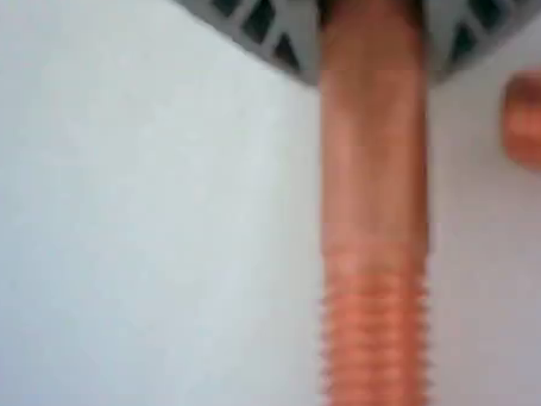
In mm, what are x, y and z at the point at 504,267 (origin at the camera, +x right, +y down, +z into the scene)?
(55, 15, 136)

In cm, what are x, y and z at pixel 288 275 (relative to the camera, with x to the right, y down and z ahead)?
(0.4, 1.7, 13.3)

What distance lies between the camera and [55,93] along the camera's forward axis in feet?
0.35

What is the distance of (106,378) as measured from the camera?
133 millimetres

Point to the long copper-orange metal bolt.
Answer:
(375, 257)

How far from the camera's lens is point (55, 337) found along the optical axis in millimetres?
126

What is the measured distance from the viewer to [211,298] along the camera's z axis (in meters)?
0.13

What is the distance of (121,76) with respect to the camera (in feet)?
0.35

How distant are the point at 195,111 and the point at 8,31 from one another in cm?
4.0

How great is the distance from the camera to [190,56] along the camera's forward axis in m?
0.11

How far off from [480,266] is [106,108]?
0.309ft

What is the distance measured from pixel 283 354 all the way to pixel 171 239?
0.04 metres

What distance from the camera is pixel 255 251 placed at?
0.13 meters

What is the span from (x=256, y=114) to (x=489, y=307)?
75 millimetres

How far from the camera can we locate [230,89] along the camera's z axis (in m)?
0.11
